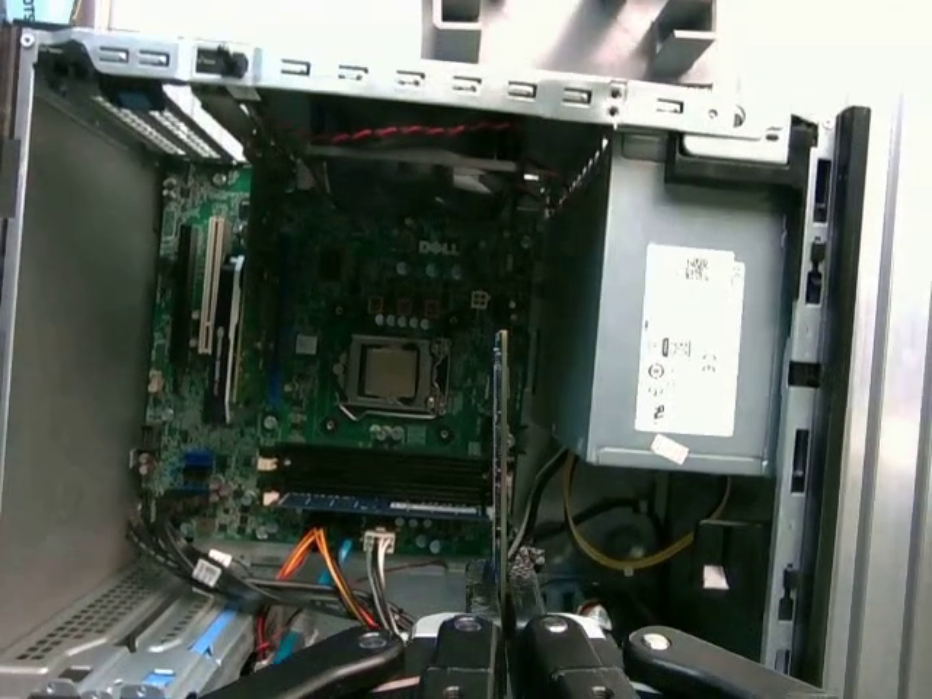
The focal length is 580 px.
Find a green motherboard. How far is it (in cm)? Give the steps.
Position in the image: (318, 326)
Edges: (152, 346), (525, 380)
Apparent size = √((525 − 152)² + (380 − 346)²) = 375 px
True size ≈ 24.4 cm
Depth = focal length × true size ÷ apparent size = 580 × 24.4 ÷ 375 = 37.7 cm
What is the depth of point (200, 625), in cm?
29.8
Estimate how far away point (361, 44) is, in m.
0.39
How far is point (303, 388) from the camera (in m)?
0.38
